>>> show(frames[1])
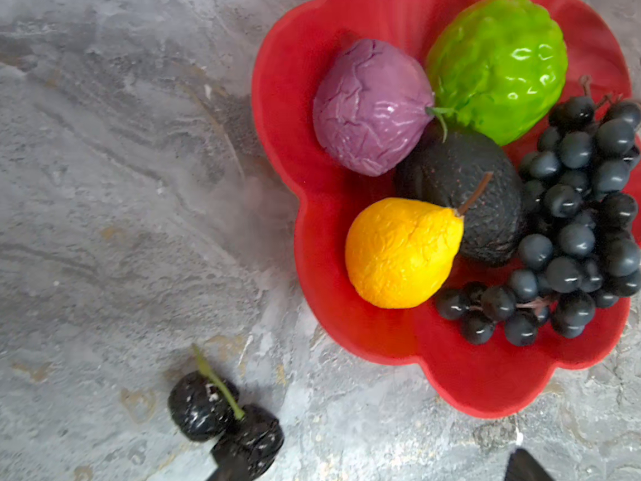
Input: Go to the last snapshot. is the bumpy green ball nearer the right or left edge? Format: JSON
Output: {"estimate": "right"}
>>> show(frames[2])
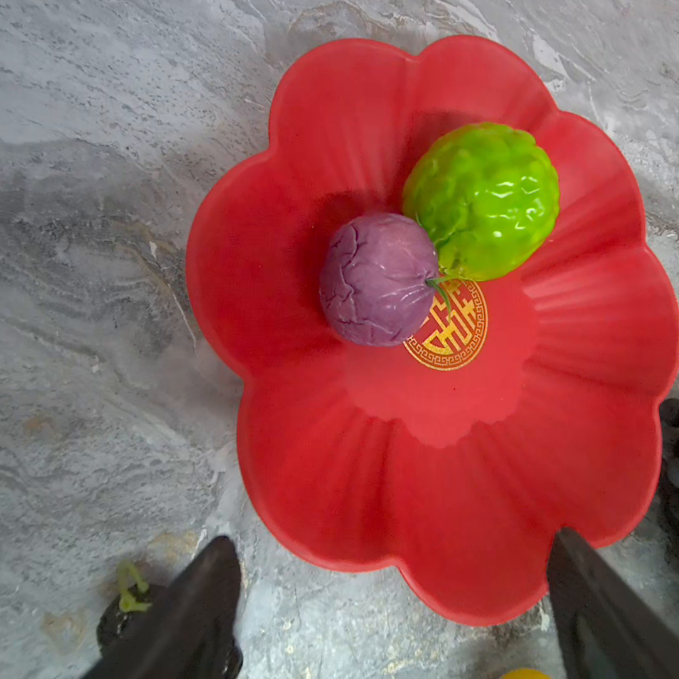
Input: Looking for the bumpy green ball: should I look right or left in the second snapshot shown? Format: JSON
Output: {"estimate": "right"}
